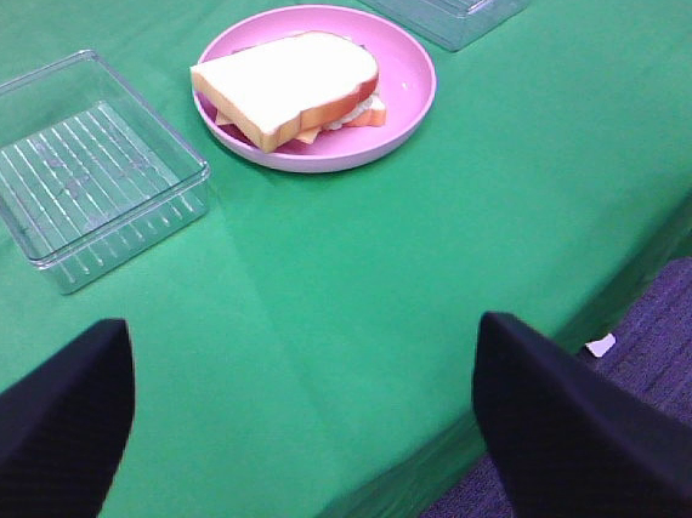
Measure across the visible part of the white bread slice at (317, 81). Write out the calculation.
True size ≈ 13.6 cm
Endpoints: (222, 111), (377, 63)
Size in pixels = sqrt((377 - 222)^2 + (111 - 63)^2) = 162 px
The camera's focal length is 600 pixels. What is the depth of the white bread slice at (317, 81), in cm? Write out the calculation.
Depth = focal length * true size / size in pixels = 600 * 13.6 / 162 = 50.4 cm
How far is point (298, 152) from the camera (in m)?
0.494
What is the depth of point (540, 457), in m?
0.094
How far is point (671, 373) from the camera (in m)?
1.132
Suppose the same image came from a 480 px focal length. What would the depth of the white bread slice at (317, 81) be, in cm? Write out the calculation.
Depth = focal length * true size / size in pixels = 480 * 13.6 / 162 = 40.3 cm
